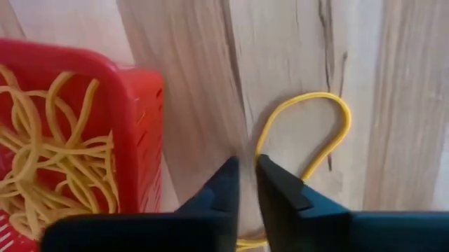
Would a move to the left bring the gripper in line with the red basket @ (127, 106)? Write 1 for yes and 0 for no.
1
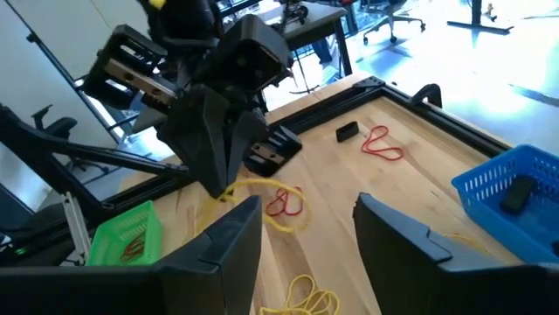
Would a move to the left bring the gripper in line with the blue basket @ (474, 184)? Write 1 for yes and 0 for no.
0
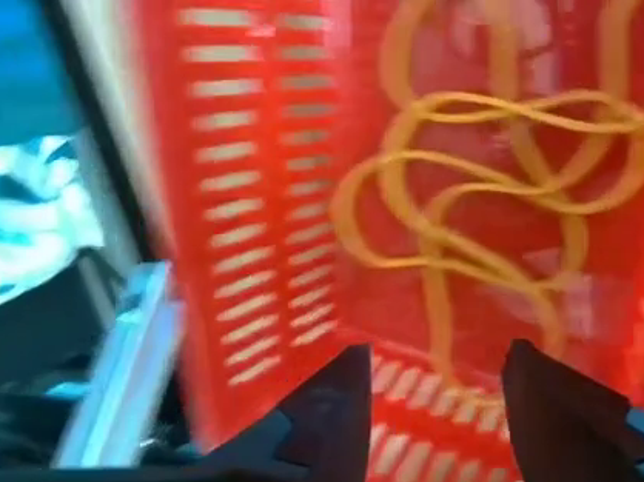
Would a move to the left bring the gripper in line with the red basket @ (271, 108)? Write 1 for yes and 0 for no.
1
